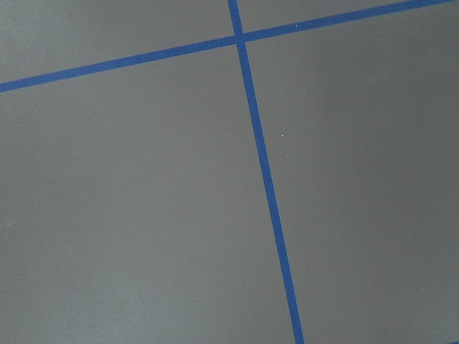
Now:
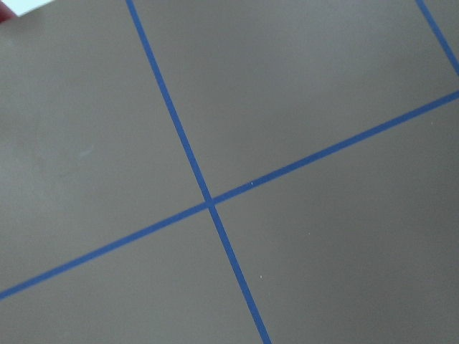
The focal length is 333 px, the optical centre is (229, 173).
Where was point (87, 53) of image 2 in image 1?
out of view
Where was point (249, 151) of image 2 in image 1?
out of view
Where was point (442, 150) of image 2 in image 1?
out of view
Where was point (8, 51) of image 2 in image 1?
out of view
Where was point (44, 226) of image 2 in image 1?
out of view
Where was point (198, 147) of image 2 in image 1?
out of view
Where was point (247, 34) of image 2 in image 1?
out of view
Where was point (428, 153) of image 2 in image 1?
out of view
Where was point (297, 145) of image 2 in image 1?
out of view
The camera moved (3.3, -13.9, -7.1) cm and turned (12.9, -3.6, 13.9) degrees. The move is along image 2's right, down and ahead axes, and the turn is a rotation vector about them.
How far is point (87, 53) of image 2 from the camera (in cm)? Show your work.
In image 1: out of view, so can't triangulate
Depth ≈ 54.3 cm
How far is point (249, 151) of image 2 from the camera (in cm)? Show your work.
In image 1: out of view, so can't triangulate
Depth ≈ 49.2 cm
